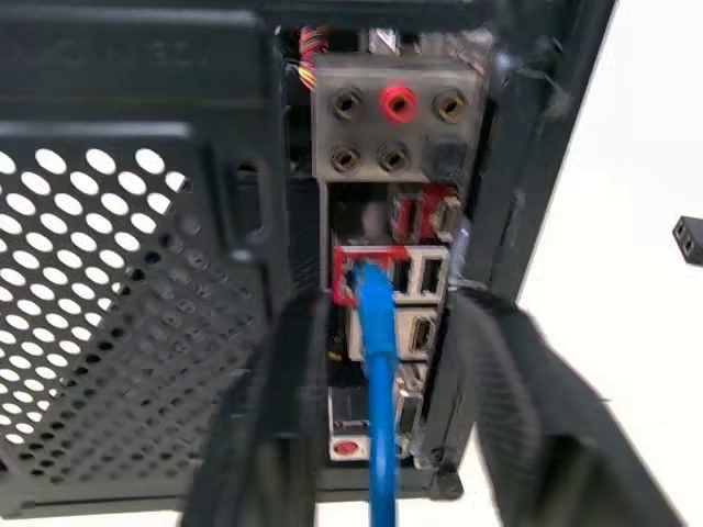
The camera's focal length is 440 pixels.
Pixel (x=480, y=80) appears at a camera distance of 10.0 centimeters.
Along the camera's viewing axis, pixel (x=26, y=370) is 13.4 centimeters out.
Relative to the camera, pixel (x=54, y=315) sits at a depth of 12.5 centimeters.
The photo places pixel (x=41, y=57) at a depth of 8.5 centimeters.
The range from the camera to pixel (x=578, y=60) is 9.9 centimeters.
